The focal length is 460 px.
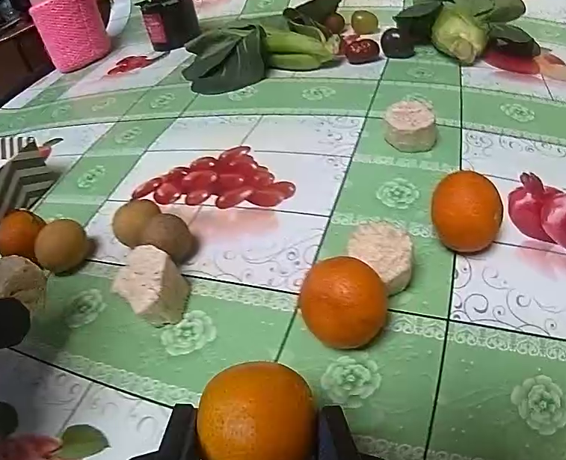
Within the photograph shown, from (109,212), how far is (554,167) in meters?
0.25

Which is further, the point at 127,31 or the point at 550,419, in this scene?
the point at 127,31

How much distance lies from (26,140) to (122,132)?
76 mm

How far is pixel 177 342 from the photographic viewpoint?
173 mm

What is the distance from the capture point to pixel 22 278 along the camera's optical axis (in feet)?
0.52

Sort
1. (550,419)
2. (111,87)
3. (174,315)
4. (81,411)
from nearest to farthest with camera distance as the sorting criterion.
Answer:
(550,419) < (81,411) < (174,315) < (111,87)

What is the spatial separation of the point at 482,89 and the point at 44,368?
31.5cm

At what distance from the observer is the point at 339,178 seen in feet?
0.77

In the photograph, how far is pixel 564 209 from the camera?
0.643ft

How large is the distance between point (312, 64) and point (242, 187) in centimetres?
15.6

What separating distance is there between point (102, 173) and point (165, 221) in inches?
4.60

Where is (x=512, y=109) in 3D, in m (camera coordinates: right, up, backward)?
(0.150, 0.083, -0.269)

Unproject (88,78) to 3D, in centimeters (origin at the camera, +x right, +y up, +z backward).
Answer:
(-21.0, 17.5, -46.1)

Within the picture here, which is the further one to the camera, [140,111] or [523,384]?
[140,111]

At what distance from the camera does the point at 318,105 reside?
0.30 meters

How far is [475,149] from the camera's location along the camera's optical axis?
24.0 centimetres

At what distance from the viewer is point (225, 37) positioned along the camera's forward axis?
373mm

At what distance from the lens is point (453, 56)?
33.4cm

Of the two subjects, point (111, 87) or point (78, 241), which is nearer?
point (78, 241)

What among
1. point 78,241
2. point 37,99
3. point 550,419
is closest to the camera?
point 550,419

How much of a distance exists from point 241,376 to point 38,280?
10.7cm

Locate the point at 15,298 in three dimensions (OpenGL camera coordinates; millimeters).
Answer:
(-103, -24, -154)

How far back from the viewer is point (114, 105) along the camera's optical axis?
14.64 inches
